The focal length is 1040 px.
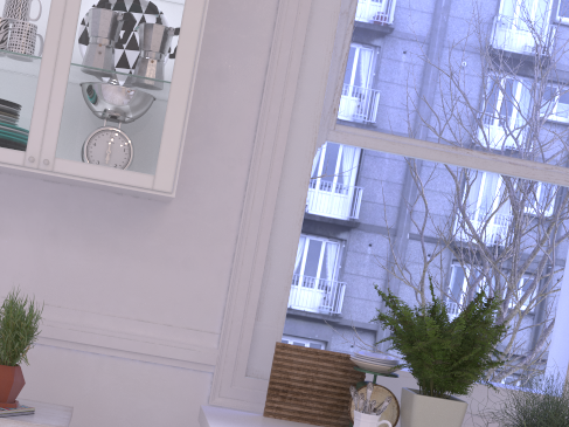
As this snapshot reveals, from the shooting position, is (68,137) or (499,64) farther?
(499,64)

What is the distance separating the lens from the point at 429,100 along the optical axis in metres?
3.77

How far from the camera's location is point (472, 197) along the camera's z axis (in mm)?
7108

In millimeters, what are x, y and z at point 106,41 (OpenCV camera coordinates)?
(-524, -504, 3069)

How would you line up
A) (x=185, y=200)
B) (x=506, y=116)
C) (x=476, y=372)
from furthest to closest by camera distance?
(x=506, y=116) → (x=185, y=200) → (x=476, y=372)

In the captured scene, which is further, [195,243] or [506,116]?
[506,116]

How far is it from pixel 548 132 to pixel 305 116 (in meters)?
0.91

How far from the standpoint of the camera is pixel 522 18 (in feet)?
12.6

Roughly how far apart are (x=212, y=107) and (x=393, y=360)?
1057 millimetres

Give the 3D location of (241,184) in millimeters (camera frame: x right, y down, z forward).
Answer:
(-147, -98, 3516)

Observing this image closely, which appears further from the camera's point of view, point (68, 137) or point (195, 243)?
point (195, 243)

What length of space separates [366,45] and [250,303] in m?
1.01

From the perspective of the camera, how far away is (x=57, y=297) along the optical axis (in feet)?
11.2

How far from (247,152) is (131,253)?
20.3 inches

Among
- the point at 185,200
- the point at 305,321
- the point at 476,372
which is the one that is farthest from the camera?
the point at 305,321

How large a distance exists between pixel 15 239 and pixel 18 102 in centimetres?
57

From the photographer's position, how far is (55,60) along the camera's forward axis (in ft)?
10.00

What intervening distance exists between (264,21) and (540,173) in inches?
44.7

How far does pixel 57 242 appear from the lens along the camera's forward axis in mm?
3418

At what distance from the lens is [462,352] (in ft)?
9.95

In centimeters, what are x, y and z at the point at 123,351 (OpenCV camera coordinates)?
(-54, 46, 343)

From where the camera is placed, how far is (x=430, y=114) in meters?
3.77

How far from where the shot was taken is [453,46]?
3.79 meters
